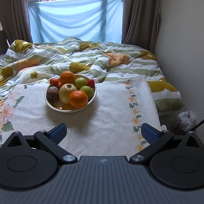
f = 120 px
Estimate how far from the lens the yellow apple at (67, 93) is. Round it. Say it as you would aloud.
Fifteen inches.
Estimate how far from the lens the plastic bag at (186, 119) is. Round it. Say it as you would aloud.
Twenty-six inches.
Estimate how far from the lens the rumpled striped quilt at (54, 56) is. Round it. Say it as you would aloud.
Thirty-seven inches.
